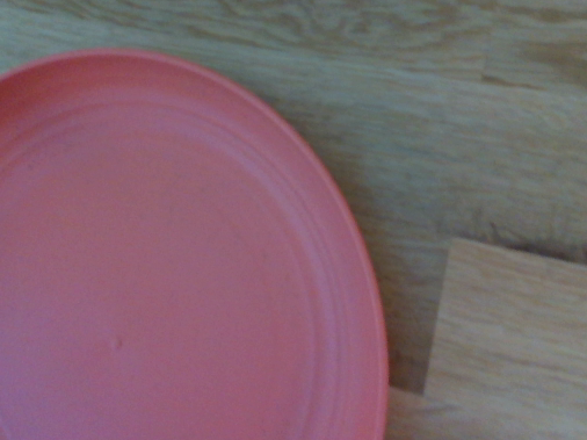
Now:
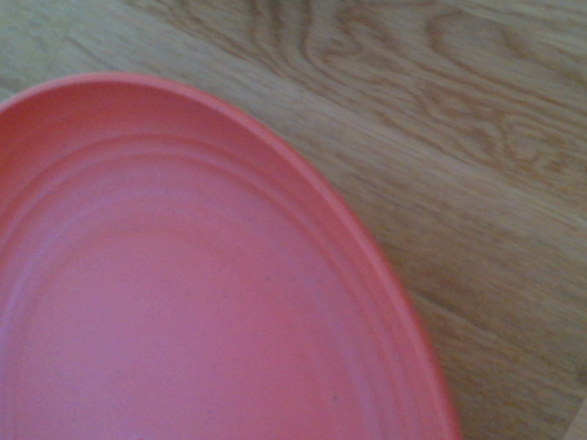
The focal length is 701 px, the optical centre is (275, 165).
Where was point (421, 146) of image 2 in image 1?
[236, 47]
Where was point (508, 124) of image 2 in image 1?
[310, 1]
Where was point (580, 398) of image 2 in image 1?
[445, 250]
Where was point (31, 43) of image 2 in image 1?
out of view
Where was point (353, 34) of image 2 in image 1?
out of view
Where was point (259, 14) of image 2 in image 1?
out of view
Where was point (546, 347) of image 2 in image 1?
[398, 206]
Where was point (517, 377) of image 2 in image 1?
[378, 245]
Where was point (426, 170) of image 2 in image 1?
[245, 68]
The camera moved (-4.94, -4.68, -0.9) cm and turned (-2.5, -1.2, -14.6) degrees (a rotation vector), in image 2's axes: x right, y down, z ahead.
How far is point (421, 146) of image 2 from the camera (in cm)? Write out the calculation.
Same point in image 1: (236, 47)
Lens distortion: small
With the camera's turn undone = (236, 47) rotated by (2.5, 1.2, 14.6) degrees = (285, 11)
Shift in x = 285 − 421 = -136 px
Pixels from centre = 285 − 275 = 10 px
Depth = (focal length × move right − pixels from centre × move ahead) / shift = (701 × (-4.94) − 10 × (-0.9)) / (-136) = (-3462.94 − (-9)) / (-136) = -3453.94 / (-136) = 25.4 cm
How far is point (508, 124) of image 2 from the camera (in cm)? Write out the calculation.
Same point in image 1: (310, 1)
Lens distortion: small
With the camera's turn undone = (310, 1) rotated by (2.5, 1.2, 14.6) degrees = (370, -15)
Shift in y = -15 − 124 = -139 px
Pixels from centre = -15 − 165 = -180 px
Depth = (focal length × move down − pixels from centre × move ahead) / shift = (701 × (-4.68) − (-180) × (-0.9)) / (-139) = (-3280.68 − 162) / (-139) = -3442.68 / (-139) = 24.8 cm
